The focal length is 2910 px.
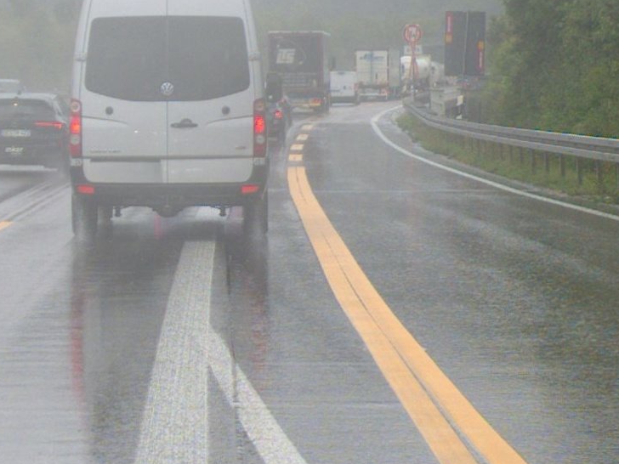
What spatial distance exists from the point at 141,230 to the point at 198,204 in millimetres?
633

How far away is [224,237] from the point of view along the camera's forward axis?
27.9 meters

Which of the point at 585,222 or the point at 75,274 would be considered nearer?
the point at 75,274

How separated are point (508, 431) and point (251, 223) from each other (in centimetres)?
1536

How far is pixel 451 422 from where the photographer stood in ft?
43.0

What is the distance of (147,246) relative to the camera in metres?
27.9

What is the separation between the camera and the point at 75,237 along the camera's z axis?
27.8m

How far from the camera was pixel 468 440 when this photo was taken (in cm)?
1237

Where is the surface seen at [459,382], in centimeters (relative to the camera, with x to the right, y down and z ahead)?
(76, 75, 1479)

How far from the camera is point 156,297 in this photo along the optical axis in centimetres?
2794

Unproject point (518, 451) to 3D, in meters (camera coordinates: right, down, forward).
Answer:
(0.86, 0.90, 12.09)

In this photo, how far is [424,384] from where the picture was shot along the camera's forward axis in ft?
48.4

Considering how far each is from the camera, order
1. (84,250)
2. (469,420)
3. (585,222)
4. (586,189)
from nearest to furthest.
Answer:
(469,420) → (84,250) → (585,222) → (586,189)

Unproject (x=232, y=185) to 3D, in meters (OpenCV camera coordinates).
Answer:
(-0.74, -0.44, 27.89)

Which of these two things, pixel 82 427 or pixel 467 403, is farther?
pixel 82 427

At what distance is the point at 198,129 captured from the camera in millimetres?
27791

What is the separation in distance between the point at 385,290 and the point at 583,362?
1649 centimetres

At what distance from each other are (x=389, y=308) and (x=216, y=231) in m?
9.18

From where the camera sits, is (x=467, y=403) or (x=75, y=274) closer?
(x=467, y=403)

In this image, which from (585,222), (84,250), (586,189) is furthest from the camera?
(586,189)

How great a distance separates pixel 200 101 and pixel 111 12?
121 cm

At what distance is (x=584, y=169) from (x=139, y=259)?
19.5 m

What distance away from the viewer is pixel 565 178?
45461 millimetres
